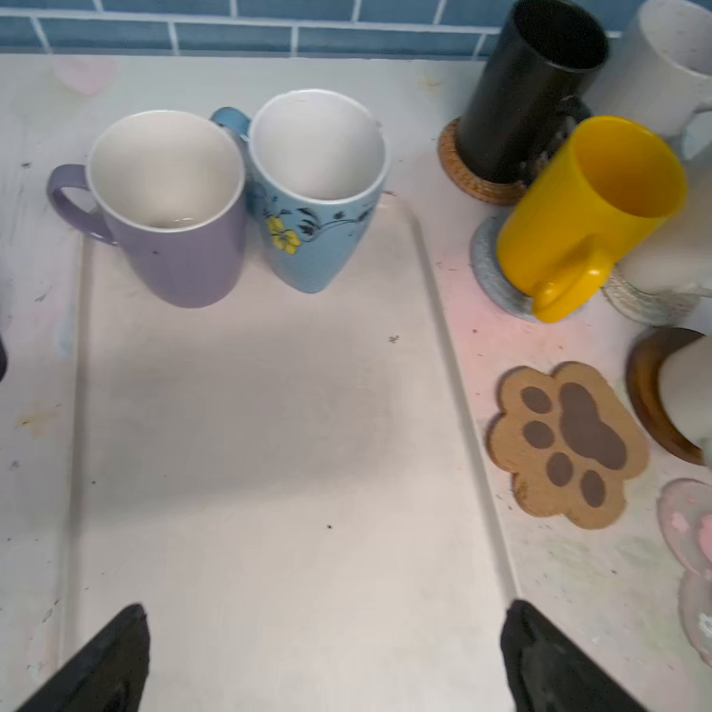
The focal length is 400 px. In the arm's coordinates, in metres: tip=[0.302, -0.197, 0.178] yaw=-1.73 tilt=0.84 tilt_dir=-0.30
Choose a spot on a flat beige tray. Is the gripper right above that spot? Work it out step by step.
Flat beige tray: at (261, 461)
Going straight down, the gripper lands at: (277, 579)
Error right in the picture ≈ -0.013 m
Error up in the picture ≈ 0.068 m
Picture right, in the arm's axes = (cos(yaw), sin(yaw)) = (cos(-1.73), sin(-1.73)) = (-0.159, -0.987)
Picture up, in the arm's axes = (-sin(yaw), cos(yaw)) = (0.987, -0.159)
Move = error right * picture right + error up * picture up = -0.013 * (-0.159, -0.987) + 0.068 * (0.987, -0.159) = (0.069, 0.002) m
New position = tip + move = (0.302, -0.197) + (0.069, 0.002) = (0.371, -0.195) m
Distance to move = sqrt(0.069^2 + 0.002^2) = 0.069 m
Lined up (within 0.02 m)? 0.069 >= 0.02, so no
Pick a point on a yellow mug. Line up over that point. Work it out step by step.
Yellow mug: at (582, 215)
Going straight down, the gripper lands at: (277, 579)
Error right in the picture ≈ 0.185 m
Error up in the picture ≈ 0.201 m
Picture right, in the arm's axes = (cos(yaw), sin(yaw)) = (cos(-1.73), sin(-1.73)) = (-0.159, -0.987)
Picture up, in the arm's axes = (-sin(yaw), cos(yaw)) = (0.987, -0.159)
Move = error right * picture right + error up * picture up = 0.185 * (-0.159, -0.987) + 0.201 * (0.987, -0.159) = (0.169, -0.215) m
New position = tip + move = (0.302, -0.197) + (0.169, -0.215) = (0.471, -0.412) m
Distance to move = sqrt(0.169^2 + (-0.215)^2) = 0.273 m
Lined up already (within 0.02 m)? 0.273 >= 0.02, so no
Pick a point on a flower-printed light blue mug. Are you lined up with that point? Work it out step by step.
Flower-printed light blue mug: at (318, 235)
Going straight down, the gripper lands at: (277, 579)
Error right in the picture ≈ 0.014 m
Error up in the picture ≈ 0.178 m
Picture right, in the arm's axes = (cos(yaw), sin(yaw)) = (cos(-1.73), sin(-1.73)) = (-0.159, -0.987)
Picture up, in the arm's axes = (-sin(yaw), cos(yaw)) = (0.987, -0.159)
Move = error right * picture right + error up * picture up = 0.014 * (-0.159, -0.987) + 0.178 * (0.987, -0.159) = (0.173, -0.042) m
New position = tip + move = (0.302, -0.197) + (0.173, -0.042) = (0.475, -0.239) m
Distance to move = sqrt(0.173^2 + (-0.042)^2) = 0.178 m
Lined up (within 0.02 m)? 0.178 >= 0.02, so no
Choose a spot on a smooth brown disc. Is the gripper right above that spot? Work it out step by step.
Smooth brown disc: at (644, 389)
Going straight down, the gripper lands at: (277, 579)
Error right in the picture ≈ 0.288 m
Error up in the picture ≈ 0.124 m
Picture right, in the arm's axes = (cos(yaw), sin(yaw)) = (cos(-1.73), sin(-1.73)) = (-0.159, -0.987)
Picture up, in the arm's axes = (-sin(yaw), cos(yaw)) = (0.987, -0.159)
Move = error right * picture right + error up * picture up = 0.288 * (-0.159, -0.987) + 0.124 * (0.987, -0.159) = (0.077, -0.304) m
New position = tip + move = (0.302, -0.197) + (0.077, -0.304) = (0.379, -0.501) m
Distance to move = sqrt(0.077^2 + (-0.304)^2) = 0.314 m
Lined up (within 0.02 m)? 0.314 >= 0.02, so no
